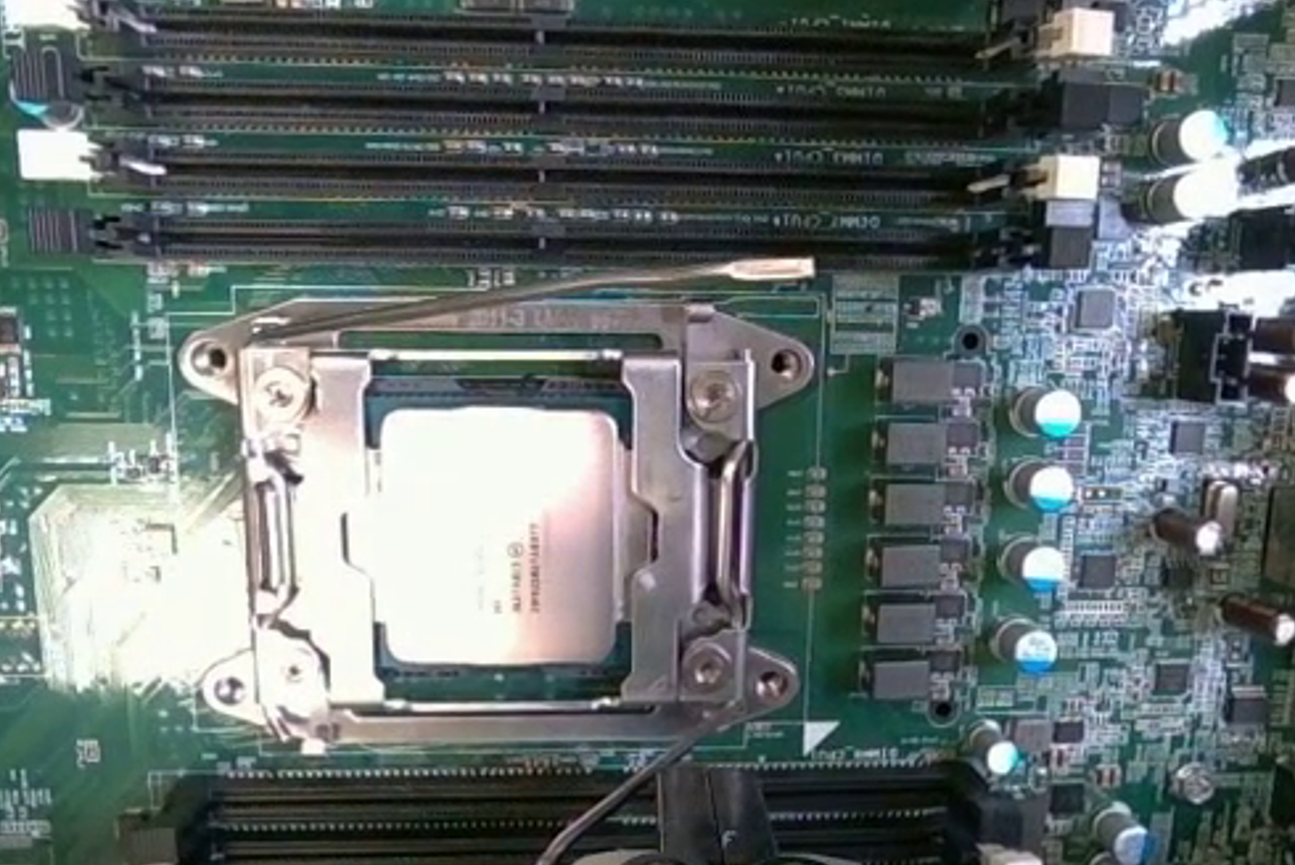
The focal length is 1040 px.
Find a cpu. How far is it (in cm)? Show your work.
Position in the image: (500, 543)
Edges: (488, 406), (488, 665)
Apparent size = 665 - 406 = 259 px
True size ≈ 4.2 cm
Depth = focal length × true size / apparent size = 1040 × 4.2 / 259 = 16.9 cm
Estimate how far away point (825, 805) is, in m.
0.186
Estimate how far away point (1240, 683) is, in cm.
19.1
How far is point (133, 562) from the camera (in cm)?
17.2
